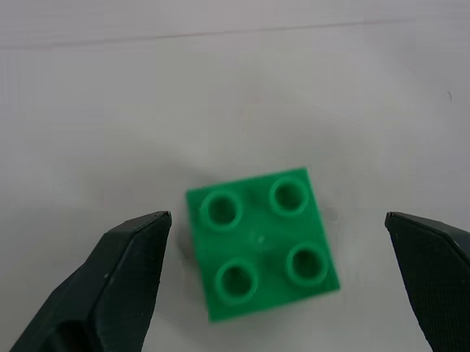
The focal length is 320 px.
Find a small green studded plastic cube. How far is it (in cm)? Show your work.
Pixel: (262, 251)
Edge pixels: (247, 179), (275, 305)
Apparent size = √((275 - 247)² + (305 - 179)²) = 129 px
Real size ≈ 3.5 cm
Depth = focal length × real size / apparent size = 320 × 3.5 / 129 = 8.7 cm
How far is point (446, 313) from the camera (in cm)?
7.1
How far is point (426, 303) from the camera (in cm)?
7.8
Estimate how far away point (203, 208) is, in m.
0.090
